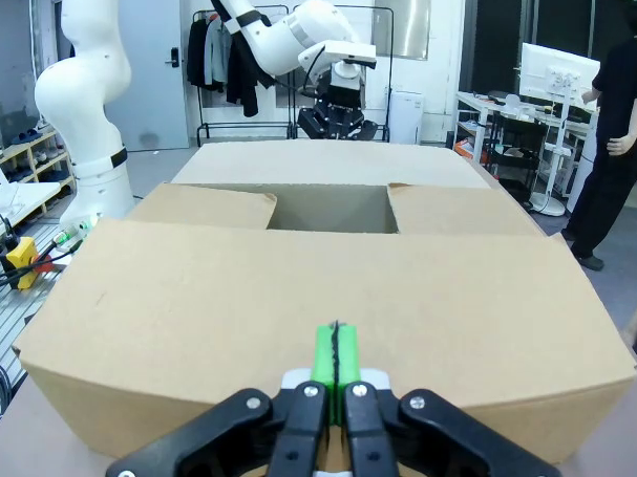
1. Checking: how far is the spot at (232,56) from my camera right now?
3.35 meters
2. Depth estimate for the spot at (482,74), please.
3.64 meters
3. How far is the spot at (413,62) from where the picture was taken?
3.55 meters
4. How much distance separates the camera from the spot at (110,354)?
0.16 meters
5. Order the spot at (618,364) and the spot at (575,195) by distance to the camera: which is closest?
the spot at (618,364)
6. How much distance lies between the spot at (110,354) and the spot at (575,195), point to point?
3.15 meters
